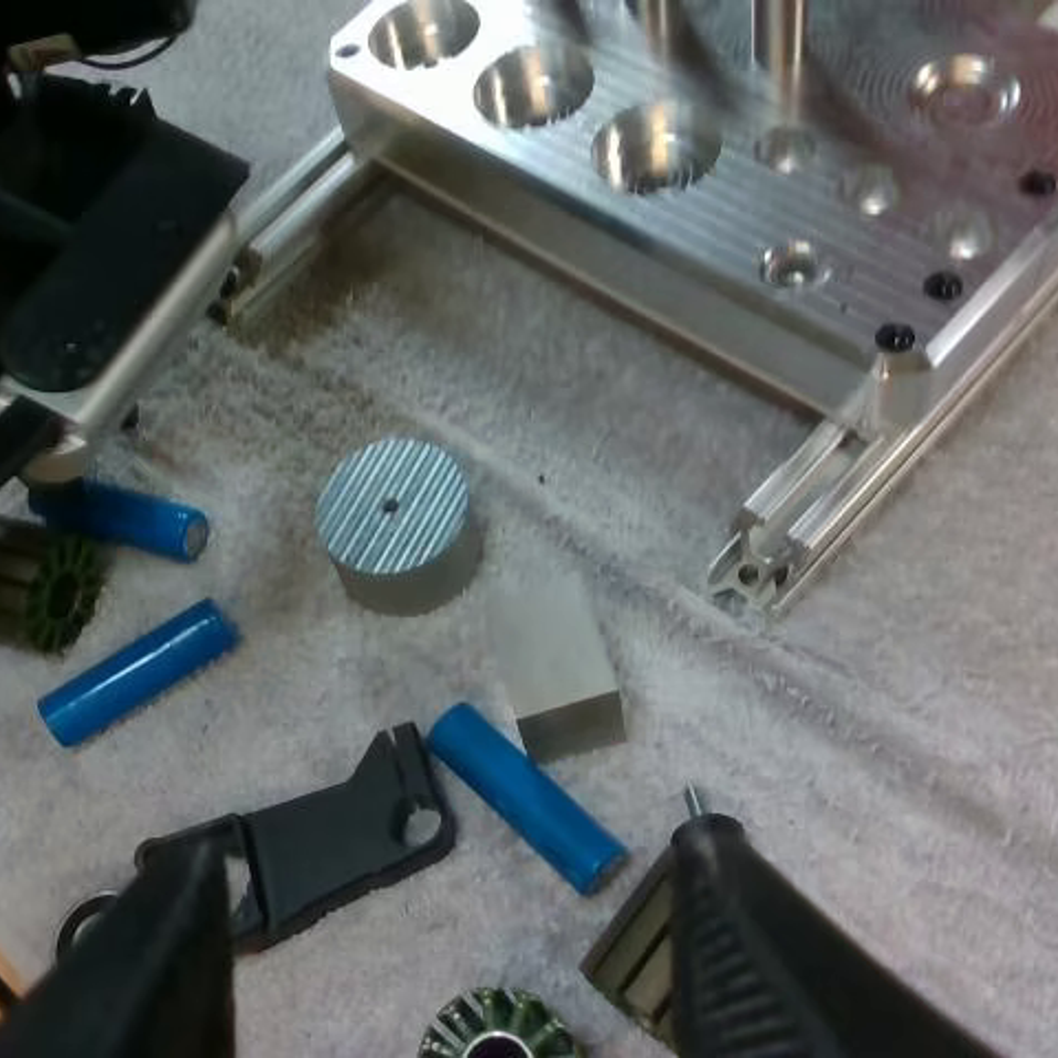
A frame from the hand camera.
How wide is the small metal block at (395, 523), so I know how far to open the claw? Spell it out.
=> Five centimetres
How long is it, the blue cylinder at (527, 799)? Spell it out.
=> Seven centimetres
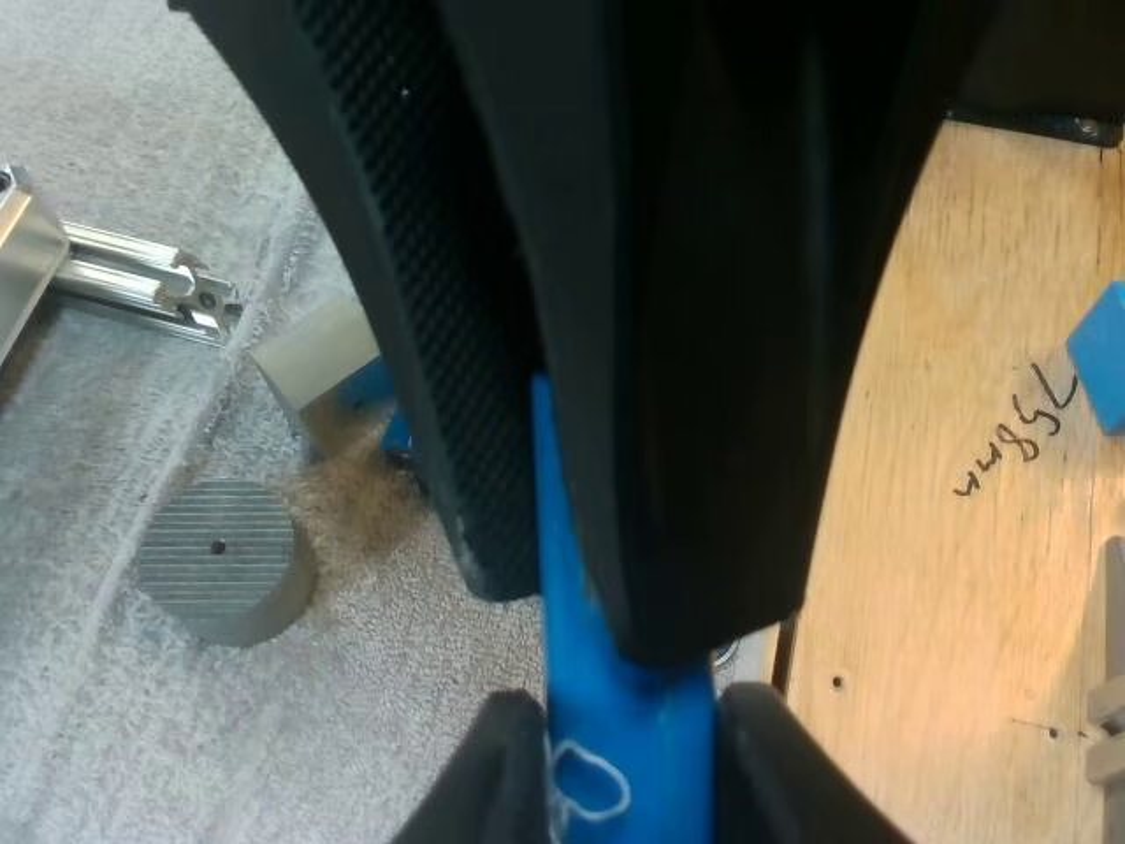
How wide is the grey disc at (224, 563), so I know how far to open the claw? Spell it out.
=> Six centimetres
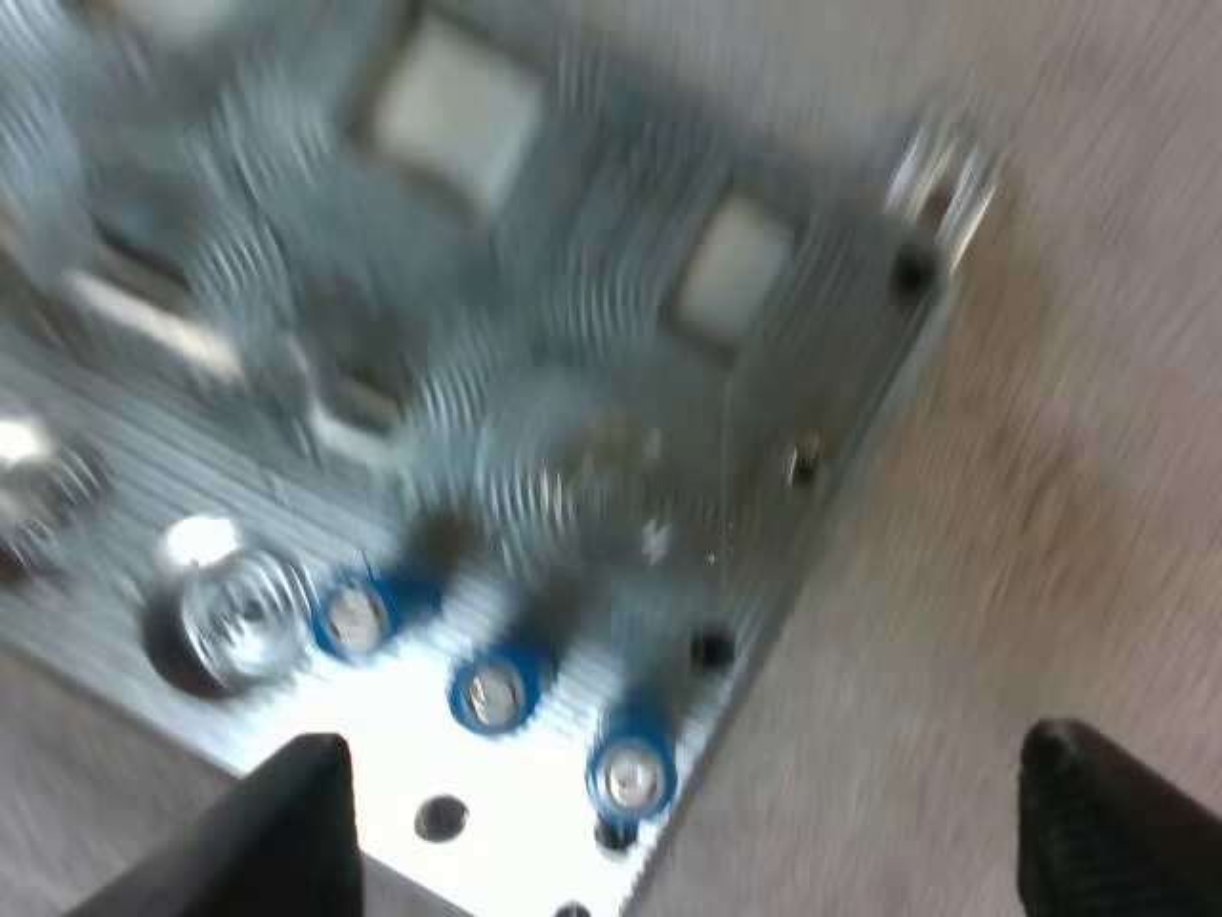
How wide is the white block at (461, 106), so I know how far to open the claw? Spell it out.
=> Three centimetres
